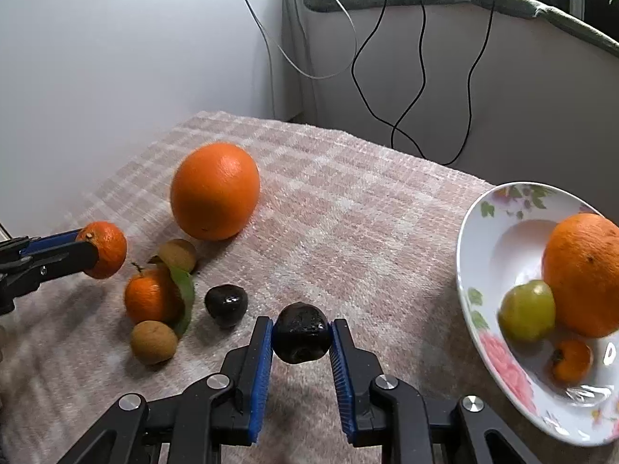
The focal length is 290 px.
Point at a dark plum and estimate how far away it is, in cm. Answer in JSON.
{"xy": [299, 338], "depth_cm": 10.8}
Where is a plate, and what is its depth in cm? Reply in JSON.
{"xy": [492, 257], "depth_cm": 14.3}
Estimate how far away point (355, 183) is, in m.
0.229
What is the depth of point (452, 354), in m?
0.131
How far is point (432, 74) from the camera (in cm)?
37.8
